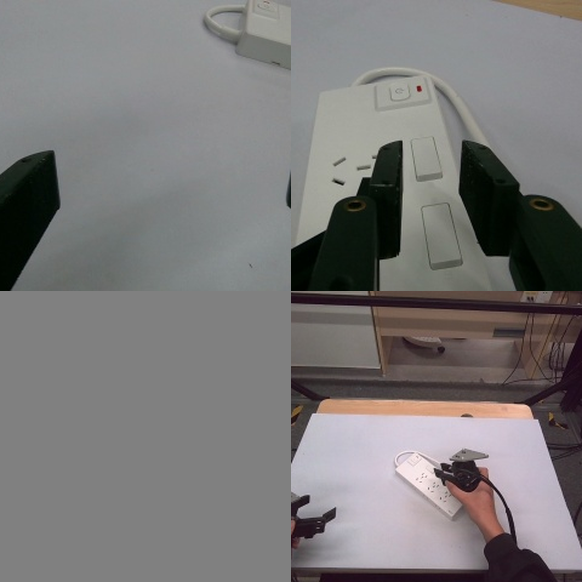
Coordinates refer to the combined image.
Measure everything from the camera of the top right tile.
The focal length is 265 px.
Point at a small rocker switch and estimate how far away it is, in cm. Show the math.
Pixel: (426, 159)
Edge pixels: (414, 160), (438, 156)
Apparent size = √((438 - 414)² + (160 - 156)²) = 24 px
Real size ≈ 1.3 cm
Depth = focal length · real size / apparent size = 265 · 1.3 / 24 = 14.4 cm
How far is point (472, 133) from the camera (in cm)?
16.7
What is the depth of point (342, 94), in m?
0.191
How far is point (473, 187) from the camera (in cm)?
8.7
